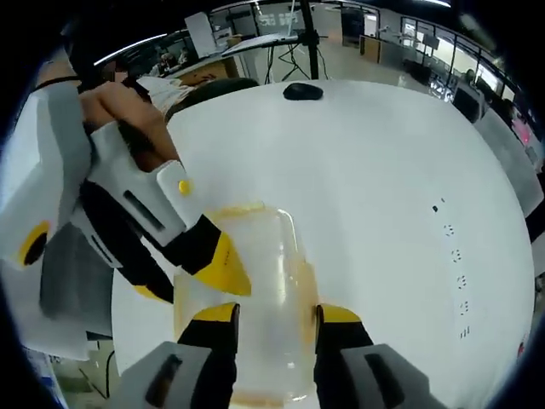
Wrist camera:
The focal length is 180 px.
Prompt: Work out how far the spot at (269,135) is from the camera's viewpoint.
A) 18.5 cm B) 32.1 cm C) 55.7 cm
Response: B

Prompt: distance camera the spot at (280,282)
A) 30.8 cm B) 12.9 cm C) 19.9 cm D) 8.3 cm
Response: C

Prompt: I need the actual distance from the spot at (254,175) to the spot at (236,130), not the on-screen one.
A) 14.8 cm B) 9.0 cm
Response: A

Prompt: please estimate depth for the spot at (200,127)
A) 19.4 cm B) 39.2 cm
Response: B

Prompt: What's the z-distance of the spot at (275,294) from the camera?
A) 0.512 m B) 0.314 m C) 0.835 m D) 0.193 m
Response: D

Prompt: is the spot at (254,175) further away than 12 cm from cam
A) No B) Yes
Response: B

